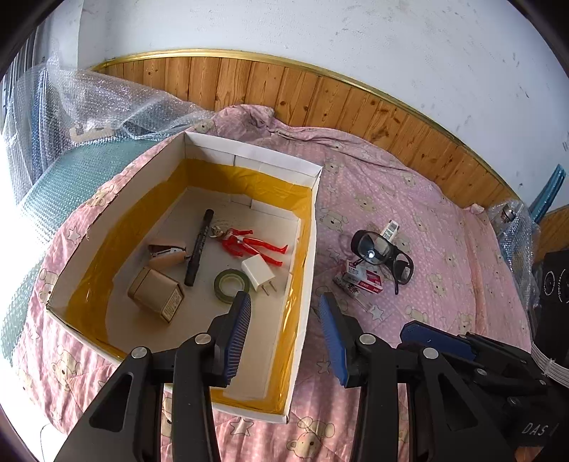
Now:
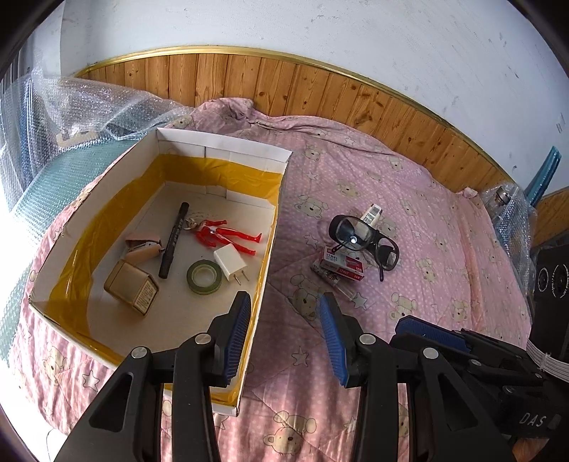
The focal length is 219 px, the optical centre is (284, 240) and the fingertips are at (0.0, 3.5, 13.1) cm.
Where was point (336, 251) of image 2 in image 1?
[357, 265]
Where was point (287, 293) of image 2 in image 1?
[312, 304]
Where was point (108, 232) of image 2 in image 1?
[131, 236]
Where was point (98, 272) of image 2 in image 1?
[119, 277]
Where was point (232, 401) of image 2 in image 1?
[278, 410]
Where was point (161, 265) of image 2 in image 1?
[187, 272]
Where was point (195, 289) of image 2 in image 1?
[222, 298]
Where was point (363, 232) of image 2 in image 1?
[382, 247]
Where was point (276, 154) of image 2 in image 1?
[306, 168]
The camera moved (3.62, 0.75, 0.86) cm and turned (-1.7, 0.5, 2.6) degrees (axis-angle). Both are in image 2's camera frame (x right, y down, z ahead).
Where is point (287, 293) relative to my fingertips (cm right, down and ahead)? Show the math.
In image 1: (312, 304)
Lens distortion: small
Corrected for the turn = (312, 304) rotated by (1.7, -0.5, -2.6) degrees = (313, 296)
Parallax in x = 313 - 287 = 26 px
Pixels from centre = 313 - 284 = 29 px
Depth = (focal length * move right - pixels from centre * move ahead) / parallax = (219 * 3.62 - 29 * 0.86) / 26 = (792.78 - 24.94) / 26 = 767.84 / 26 = 29.5 cm
Right of the camera = (x - centre x) * depth / focal length = (287 - 284) * 29.5 / 219 = 0.4 cm
Down from the camera = (y - centre y) * depth / focal length = (293 - 240) * 29.5 / 219 = 7.1 cm
From the fingertips = (right, down, depth) - fingertips = (0.4, 7.1, 29.5) - (0.0, 3.5, 13.1) = (0.4, 3.6, 16.4) cm
Between the fingers? no
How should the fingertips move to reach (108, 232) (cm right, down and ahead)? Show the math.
In image 1: (131, 236)
Lens distortion: too large to triangulate
Depth by eye ~ 22.3 cm
Right of the camera ~ -23.7 cm
Down from the camera ~ -1.2 cm
From the fingertips = (right, down, depth) - fingertips = (-23.7, -1.2, 22.3) - (0.0, 3.5, 13.1) = (-23.7, -4.7, 9.2) cm
Between the fingers? no
